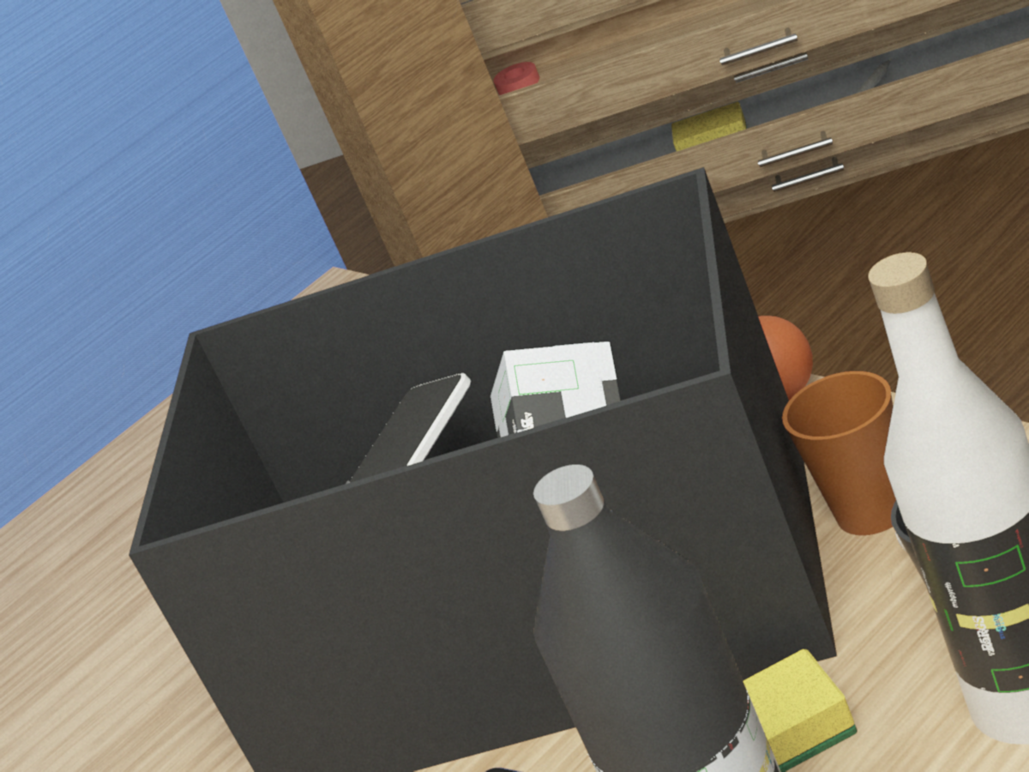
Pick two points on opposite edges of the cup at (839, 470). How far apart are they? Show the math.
Physical size ~ 10.3 cm
Edges: (836, 374), (842, 529)
Size in pixels = sqrt((842 - 836)**2 + (529 - 374)**2) = 155 px
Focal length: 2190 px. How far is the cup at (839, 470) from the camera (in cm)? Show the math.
Distance = focal length * physical size / size in pixels = 2190 * 10.3 / 155 = 145.5 cm
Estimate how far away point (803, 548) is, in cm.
134.6
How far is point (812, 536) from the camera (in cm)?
142.8
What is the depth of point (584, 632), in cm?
104.9
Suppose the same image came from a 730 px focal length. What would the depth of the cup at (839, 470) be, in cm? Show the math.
Distance = focal length * physical size / size in pixels = 730 * 10.3 / 155 = 48.5 cm
